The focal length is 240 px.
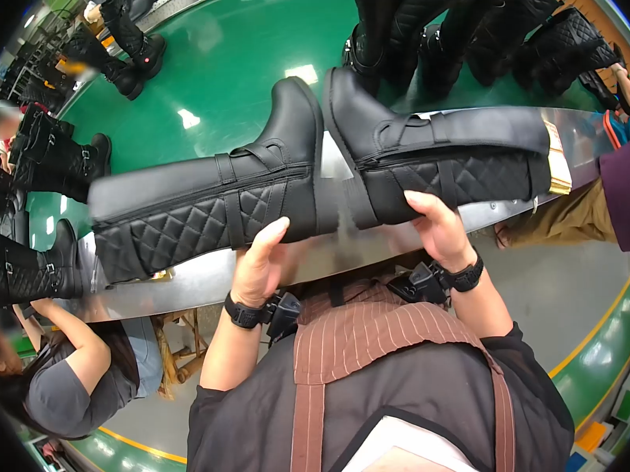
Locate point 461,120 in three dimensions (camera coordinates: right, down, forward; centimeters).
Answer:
(15.6, -12.4, 20.1)

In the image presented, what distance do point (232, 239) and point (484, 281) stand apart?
31.5 cm

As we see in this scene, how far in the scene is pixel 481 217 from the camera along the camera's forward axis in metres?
0.358

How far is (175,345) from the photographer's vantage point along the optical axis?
1105mm

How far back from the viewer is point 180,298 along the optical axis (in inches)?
15.67

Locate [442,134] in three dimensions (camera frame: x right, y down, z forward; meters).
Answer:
(0.128, -0.103, 0.205)

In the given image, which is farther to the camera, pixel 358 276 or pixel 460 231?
pixel 358 276

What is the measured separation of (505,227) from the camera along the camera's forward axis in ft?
3.145

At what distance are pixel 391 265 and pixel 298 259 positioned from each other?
0.181 metres

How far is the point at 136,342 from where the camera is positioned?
1.849 ft

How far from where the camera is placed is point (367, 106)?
231mm

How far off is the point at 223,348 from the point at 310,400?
176 millimetres

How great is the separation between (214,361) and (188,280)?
16.6 centimetres

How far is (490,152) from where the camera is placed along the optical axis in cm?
20.2

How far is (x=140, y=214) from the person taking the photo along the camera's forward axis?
207 millimetres

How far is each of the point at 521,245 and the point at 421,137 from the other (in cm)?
108.1

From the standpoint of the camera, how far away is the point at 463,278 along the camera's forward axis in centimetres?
25.5

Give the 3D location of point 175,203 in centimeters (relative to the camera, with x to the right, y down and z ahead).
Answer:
(-14.7, -3.4, 22.2)

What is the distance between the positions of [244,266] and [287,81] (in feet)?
0.741
